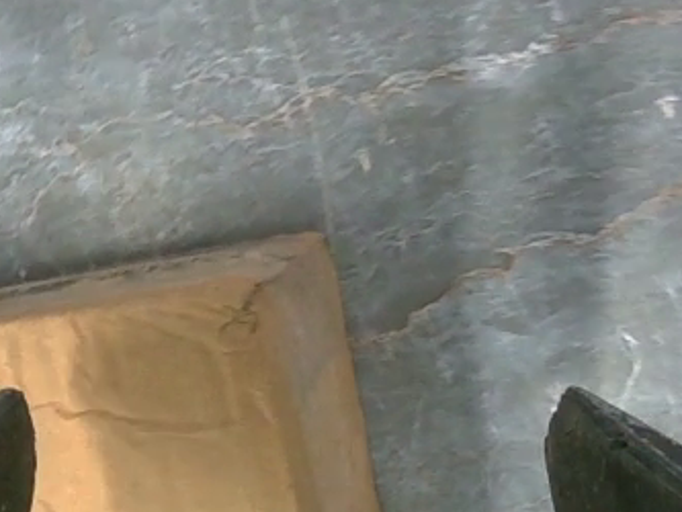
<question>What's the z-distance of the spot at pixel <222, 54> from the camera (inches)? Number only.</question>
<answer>8.9</answer>
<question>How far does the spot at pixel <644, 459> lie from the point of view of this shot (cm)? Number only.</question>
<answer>11.0</answer>
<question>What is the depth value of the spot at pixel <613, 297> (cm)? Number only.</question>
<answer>22.2</answer>
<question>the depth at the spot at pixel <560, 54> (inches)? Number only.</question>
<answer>8.5</answer>
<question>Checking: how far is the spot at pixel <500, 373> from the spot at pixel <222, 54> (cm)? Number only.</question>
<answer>10.8</answer>
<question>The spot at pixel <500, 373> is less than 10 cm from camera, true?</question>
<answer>no</answer>
